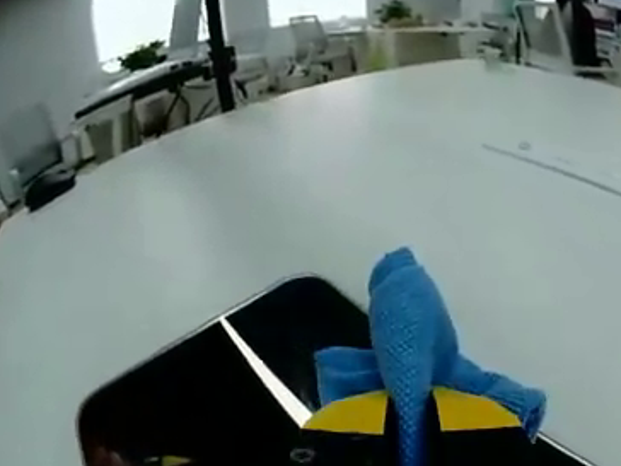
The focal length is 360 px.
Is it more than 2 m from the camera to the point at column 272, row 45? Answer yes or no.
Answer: Yes
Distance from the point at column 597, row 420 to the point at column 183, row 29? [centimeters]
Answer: Approximately 87.1 cm
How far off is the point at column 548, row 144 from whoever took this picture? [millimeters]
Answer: Approximately 307 mm
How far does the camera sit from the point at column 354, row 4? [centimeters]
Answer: Approximately 464.0 cm
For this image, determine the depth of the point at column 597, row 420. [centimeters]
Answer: Approximately 9.2 cm
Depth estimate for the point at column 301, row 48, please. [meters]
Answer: Approximately 3.781 m
